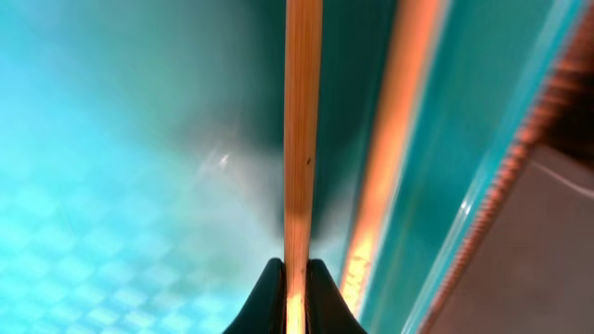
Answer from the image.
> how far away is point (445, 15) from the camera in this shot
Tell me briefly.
From where the picture was taken, point (445, 15) is about 67 mm away.
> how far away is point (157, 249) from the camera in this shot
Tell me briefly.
From where the picture was taken, point (157, 249) is about 114 mm away.
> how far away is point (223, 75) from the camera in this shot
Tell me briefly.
From where the picture was taken, point (223, 75) is about 77 mm away.
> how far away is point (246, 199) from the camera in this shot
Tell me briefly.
From where the picture was taken, point (246, 199) is about 98 mm away.
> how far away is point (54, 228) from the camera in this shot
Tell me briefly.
From where the picture was taken, point (54, 228) is about 111 mm away.
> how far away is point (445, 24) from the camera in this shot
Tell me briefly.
From where the picture was taken, point (445, 24) is about 68 mm away.
